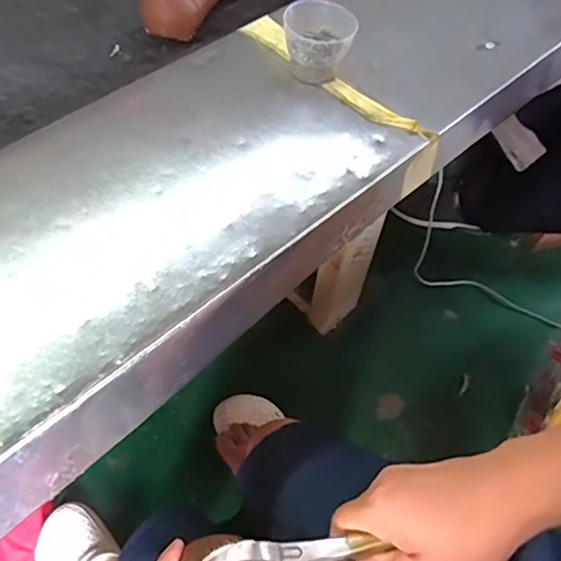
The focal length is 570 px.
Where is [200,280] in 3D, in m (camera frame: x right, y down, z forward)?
(-0.057, 0.000, 0.410)

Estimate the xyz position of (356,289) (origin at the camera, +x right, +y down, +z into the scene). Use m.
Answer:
(0.138, 0.017, 1.044)

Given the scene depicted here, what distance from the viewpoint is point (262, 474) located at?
51.4 centimetres

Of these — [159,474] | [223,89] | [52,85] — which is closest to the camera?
[223,89]

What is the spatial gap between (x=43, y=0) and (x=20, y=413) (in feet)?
1.583

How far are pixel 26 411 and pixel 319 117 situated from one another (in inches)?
12.90

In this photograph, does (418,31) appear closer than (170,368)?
No

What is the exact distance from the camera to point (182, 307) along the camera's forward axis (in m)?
0.395

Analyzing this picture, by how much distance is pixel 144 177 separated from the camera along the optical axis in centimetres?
45.2

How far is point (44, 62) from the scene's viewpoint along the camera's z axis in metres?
0.571

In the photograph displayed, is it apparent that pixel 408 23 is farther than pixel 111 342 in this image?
Yes

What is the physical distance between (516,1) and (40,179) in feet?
1.634

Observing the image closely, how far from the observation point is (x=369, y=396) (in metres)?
1.136

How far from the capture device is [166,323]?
1.270ft

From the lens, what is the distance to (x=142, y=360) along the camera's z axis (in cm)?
37.5

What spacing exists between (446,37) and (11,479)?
549 millimetres

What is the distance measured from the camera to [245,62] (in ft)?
1.708

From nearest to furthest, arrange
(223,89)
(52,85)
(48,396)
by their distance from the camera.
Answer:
1. (48,396)
2. (223,89)
3. (52,85)

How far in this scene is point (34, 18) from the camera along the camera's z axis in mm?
603

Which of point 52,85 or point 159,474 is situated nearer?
point 52,85

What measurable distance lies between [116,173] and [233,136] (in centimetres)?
10.0

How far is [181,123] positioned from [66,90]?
0.502ft

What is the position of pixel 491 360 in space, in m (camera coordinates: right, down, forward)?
(0.417, 0.157, 1.137)
